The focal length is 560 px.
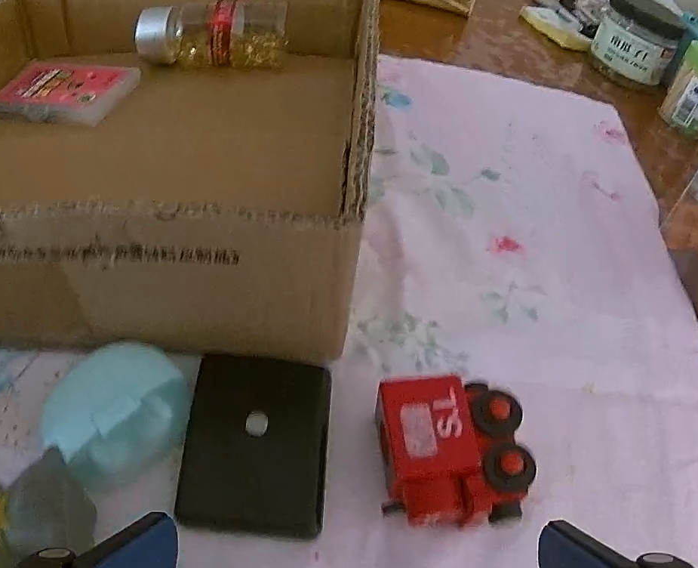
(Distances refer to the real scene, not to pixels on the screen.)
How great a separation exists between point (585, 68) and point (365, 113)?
1.122ft

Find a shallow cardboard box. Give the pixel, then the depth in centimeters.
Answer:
(92,250), 16.4 centimeters

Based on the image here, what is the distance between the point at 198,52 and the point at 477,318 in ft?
0.749

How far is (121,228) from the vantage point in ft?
0.517

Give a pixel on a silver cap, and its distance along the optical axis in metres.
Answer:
(154,35), 0.307 metres

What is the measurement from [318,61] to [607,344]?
248mm

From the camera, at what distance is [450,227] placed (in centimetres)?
27.9

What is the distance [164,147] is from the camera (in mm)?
277

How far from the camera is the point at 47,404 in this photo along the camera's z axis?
0.589ft

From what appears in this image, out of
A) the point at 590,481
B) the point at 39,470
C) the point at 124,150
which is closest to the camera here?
the point at 39,470

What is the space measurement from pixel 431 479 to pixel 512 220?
16.4 cm

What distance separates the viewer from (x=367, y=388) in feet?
0.707

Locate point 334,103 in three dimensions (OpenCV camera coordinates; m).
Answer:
(-0.008, -0.105, 0.314)

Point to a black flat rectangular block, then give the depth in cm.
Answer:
(253, 442), 18.8 cm

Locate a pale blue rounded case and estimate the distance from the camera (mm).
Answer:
(115,420), 174 mm

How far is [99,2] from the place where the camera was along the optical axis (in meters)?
0.322

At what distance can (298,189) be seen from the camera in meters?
0.260

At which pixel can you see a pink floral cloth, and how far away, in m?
(530, 213), 0.296 m

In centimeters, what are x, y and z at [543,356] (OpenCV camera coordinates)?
(8.5, 3.0, 23.5)

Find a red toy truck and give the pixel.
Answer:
(450, 455)

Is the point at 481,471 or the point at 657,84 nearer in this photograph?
the point at 481,471

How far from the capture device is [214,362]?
20.6 cm

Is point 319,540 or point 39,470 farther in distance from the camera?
point 319,540
